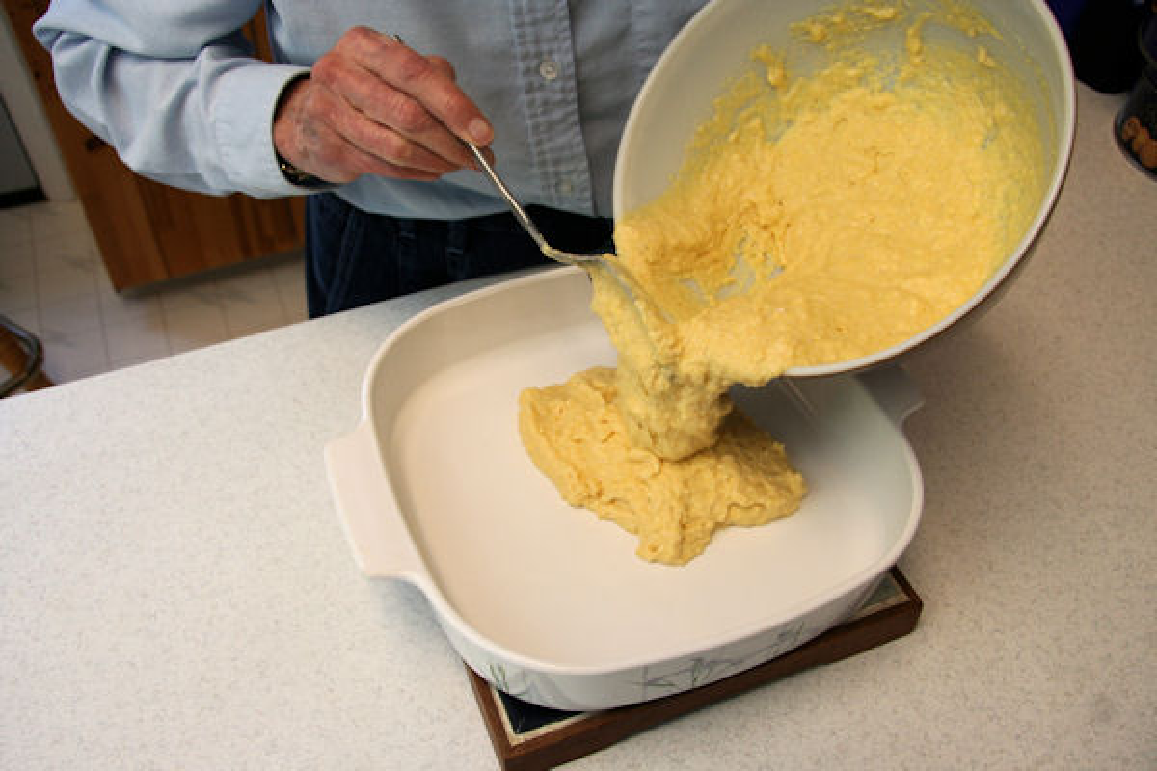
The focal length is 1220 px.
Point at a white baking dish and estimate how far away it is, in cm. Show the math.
Pixel: (575, 563)
Edges: (326, 459), (887, 563)
Apparent size = √((887 − 326)² + (563 − 459)²) = 571 px
True size ≈ 31.0 cm
Distance from the camera = focal length × true size / apparent size = 1220 × 31.0 / 571 = 66.2 cm
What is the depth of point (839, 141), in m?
0.673
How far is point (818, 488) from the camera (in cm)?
69.3
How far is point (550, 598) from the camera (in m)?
0.639
